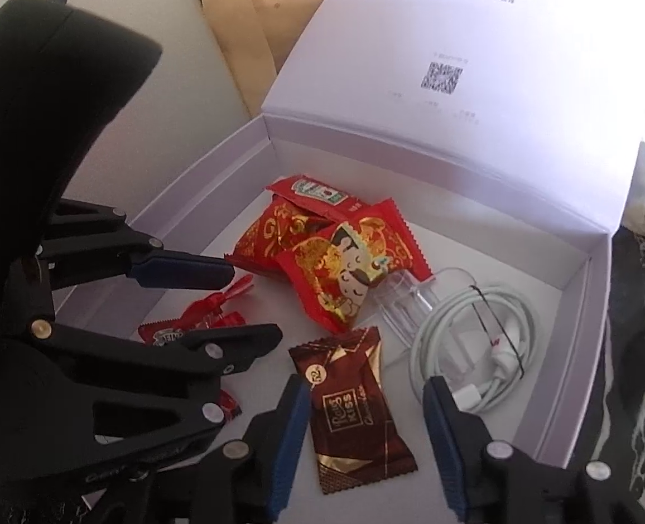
[INFO] the open lilac box at x=585, y=333 depth from viewpoint: 10.6 cm
[INFO] the brown chocolate packet at x=356, y=411 depth (from camera): 13.6 cm
[INFO] Euclidean the box lid at x=468, y=54–the open lilac box at x=585, y=333: 15.7 cm
[INFO] distance from camera to the box lid at x=468, y=54: 15.4 cm
[INFO] estimated depth of point x=630, y=372: 12.8 cm
